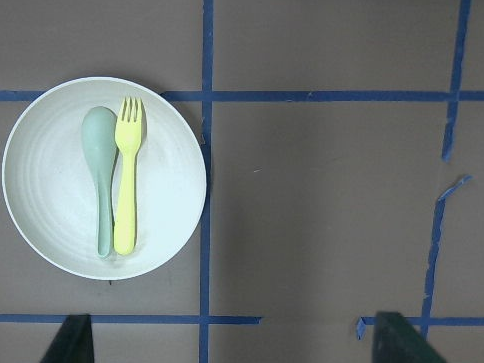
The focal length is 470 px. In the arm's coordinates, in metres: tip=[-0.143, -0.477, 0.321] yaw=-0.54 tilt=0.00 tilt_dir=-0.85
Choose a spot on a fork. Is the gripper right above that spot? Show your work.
Fork: at (125, 188)
Going straight down, the gripper lands at: (216, 183)
Offset right in the image ≈ -0.090 m
Offset up in the image ≈ -0.002 m
Image right, in the arm's axes = (cos(yaw), sin(yaw)) = (cos(-0.54), sin(-0.54)) = (0.858, -0.514)
Image up, in the arm's axes = (-sin(yaw), cos(yaw)) = (0.514, 0.858)
Move = offset right · image right + offset up · image up = -0.090 · (0.858, -0.514) + (-0.002) · (0.514, 0.858) = (-0.078, 0.045) m
Goal = tip + move = (-0.143, -0.477) + (-0.078, 0.045) = (-0.221, -0.432) m
Distance to move = √((-0.078)² + 0.045²) = 0.090 m
Lined up (within 0.02 m)? 0.090 ≥ 0.02, so no
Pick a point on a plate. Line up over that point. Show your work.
Plate: at (47, 188)
Going straight down, the gripper lands at: (216, 183)
Offset right in the image ≈ -0.170 m
Offset up in the image ≈ -0.002 m
Image right, in the arm's axes = (cos(yaw), sin(yaw)) = (cos(-0.54), sin(-0.54)) = (0.858, -0.514)
Image up, in the arm's axes = (-sin(yaw), cos(yaw)) = (0.514, 0.858)
Move = offset right · image right + offset up · image up = -0.170 · (0.858, -0.514) + (-0.002) · (0.514, 0.858) = (-0.147, 0.086) m
Goal = tip + move = (-0.143, -0.477) + (-0.147, 0.086) = (-0.290, -0.391) m
Distance to move = √((-0.147)² + 0.086²) = 0.170 m
Lined up before the move (within 0.02 m)? 0.170 ≥ 0.02, so no
